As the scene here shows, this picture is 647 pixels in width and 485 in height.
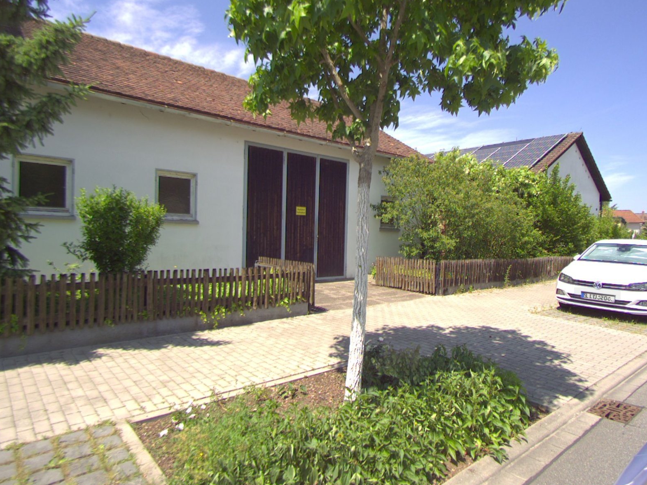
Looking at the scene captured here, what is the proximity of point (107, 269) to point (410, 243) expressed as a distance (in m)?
7.68

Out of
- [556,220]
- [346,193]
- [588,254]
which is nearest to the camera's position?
[588,254]

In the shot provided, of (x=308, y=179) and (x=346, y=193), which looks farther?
(x=346, y=193)

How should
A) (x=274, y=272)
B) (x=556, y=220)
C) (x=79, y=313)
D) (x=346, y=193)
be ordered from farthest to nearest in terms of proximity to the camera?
1. (x=556, y=220)
2. (x=346, y=193)
3. (x=274, y=272)
4. (x=79, y=313)

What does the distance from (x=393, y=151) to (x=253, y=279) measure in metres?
7.04

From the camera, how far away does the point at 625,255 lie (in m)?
8.17

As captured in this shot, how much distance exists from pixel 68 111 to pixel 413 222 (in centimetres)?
1052

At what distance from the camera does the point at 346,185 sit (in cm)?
1120

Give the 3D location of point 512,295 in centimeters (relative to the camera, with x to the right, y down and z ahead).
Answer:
(452, 122, 967)

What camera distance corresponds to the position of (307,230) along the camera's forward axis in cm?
1043

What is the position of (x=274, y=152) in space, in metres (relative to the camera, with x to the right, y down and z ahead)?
(-1.16, -2.07, 9.72)

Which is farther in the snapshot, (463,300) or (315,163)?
(315,163)

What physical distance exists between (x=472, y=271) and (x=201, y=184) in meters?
6.74

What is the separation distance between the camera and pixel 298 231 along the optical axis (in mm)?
10252

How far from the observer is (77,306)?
16.4ft

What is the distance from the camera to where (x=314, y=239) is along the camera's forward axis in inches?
417

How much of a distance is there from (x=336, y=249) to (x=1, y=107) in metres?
7.93

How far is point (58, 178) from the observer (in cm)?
716

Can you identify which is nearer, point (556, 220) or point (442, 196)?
point (442, 196)

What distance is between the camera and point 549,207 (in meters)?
15.1

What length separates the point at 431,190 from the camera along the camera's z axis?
10.7 m

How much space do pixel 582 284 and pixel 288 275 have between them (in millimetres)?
5547

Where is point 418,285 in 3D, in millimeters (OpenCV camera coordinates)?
(2312, 1009, 9886)
